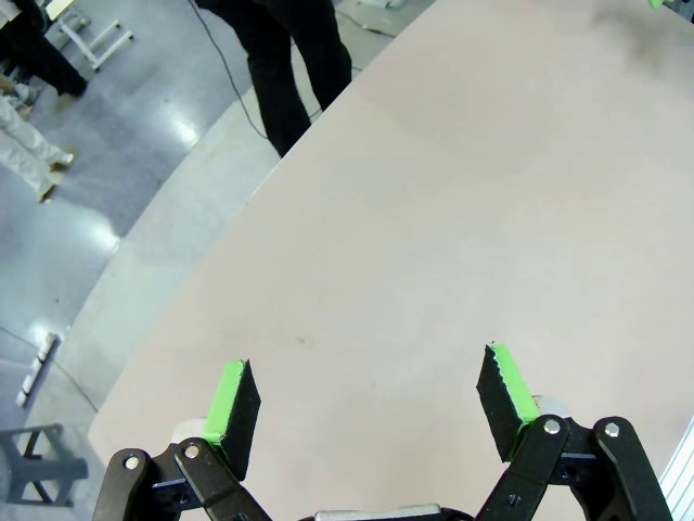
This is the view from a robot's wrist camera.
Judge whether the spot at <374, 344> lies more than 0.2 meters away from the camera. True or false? true
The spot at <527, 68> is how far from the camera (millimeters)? 467 millimeters
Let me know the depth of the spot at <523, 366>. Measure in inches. 14.2 inches
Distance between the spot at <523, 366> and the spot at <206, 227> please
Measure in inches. 58.7 inches
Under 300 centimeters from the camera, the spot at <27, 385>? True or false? true
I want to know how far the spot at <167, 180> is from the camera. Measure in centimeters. 175.9 centimeters
